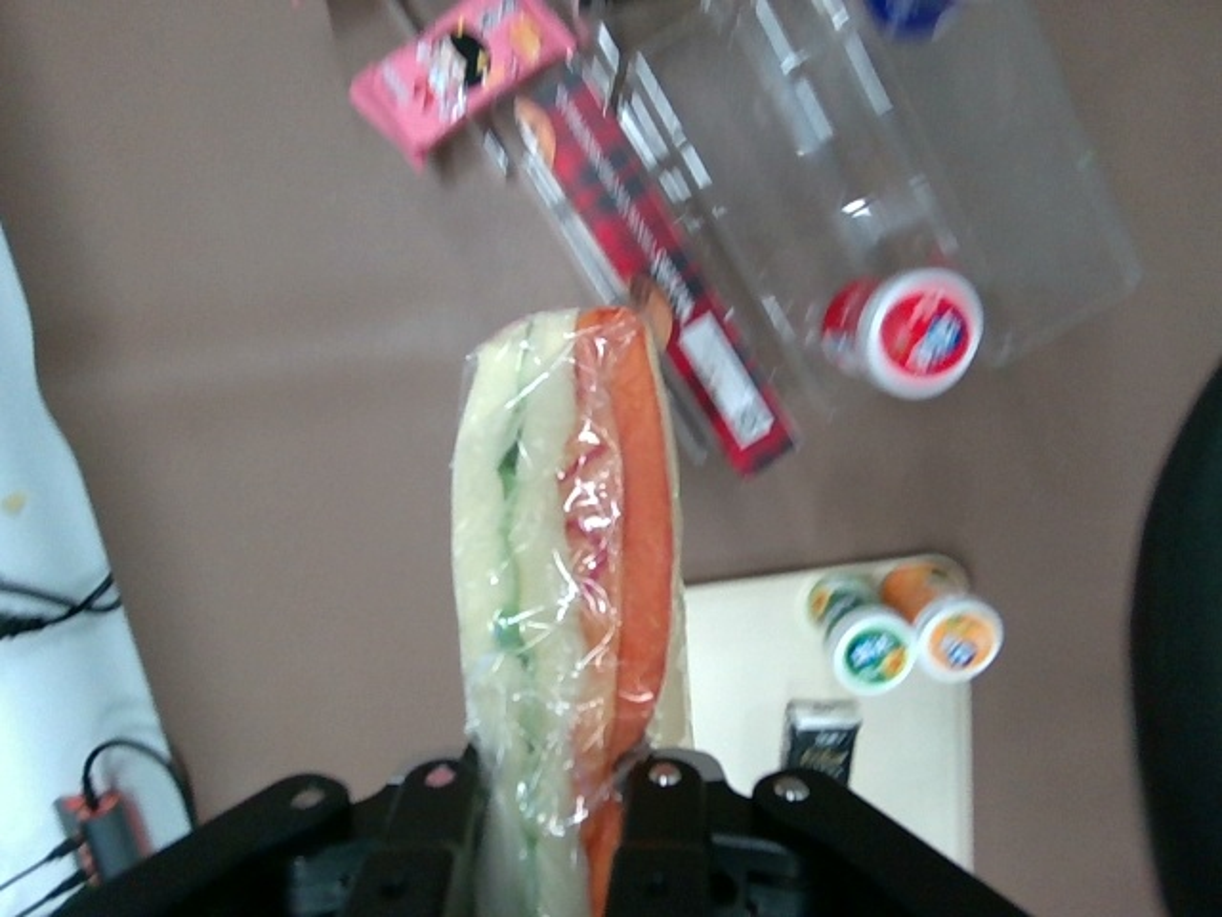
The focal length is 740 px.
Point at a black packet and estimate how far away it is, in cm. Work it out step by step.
Location: (821, 736)
Opposite edges: (783, 730), (854, 745)
Size in the image = √((854 - 783)² + (745 - 730)²) = 73 px
Physical size ≈ 5.5 cm
Depth = focal length · physical size / size in the image = 740 · 5.5 / 73 = 55.8 cm
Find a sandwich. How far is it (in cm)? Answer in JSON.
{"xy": [568, 612], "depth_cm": 15.1}
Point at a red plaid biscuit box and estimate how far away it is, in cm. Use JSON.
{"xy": [659, 287], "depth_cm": 39.8}
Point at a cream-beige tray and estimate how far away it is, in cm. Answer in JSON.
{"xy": [764, 669], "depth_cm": 57.8}
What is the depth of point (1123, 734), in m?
0.600
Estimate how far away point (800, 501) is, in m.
0.546
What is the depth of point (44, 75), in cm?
46.9
